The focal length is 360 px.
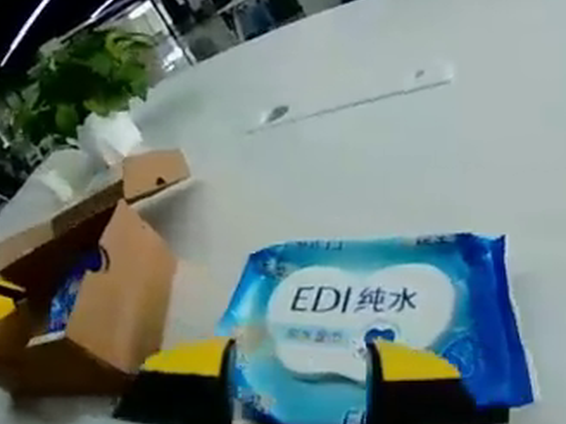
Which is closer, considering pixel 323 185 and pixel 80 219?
pixel 323 185

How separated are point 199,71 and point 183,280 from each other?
917mm

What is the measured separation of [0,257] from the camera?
0.42m

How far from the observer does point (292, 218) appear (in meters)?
0.34

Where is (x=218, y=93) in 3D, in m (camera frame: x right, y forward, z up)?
(-0.144, 0.758, 0.256)

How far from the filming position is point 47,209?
843 mm

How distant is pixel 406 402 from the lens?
0.08 m

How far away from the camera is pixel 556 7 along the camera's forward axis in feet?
1.21

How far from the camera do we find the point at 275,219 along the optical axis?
1.136 ft

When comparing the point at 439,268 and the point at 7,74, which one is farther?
the point at 7,74

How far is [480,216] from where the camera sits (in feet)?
0.76

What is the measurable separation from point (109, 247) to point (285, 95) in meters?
0.38

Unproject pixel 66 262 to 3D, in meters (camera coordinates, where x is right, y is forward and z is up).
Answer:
(-0.260, 0.380, -0.067)

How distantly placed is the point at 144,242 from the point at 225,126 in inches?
12.39

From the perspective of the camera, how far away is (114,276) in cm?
27.6

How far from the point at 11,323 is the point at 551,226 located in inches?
23.84

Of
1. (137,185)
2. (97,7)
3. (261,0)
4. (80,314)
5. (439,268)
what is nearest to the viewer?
(439,268)
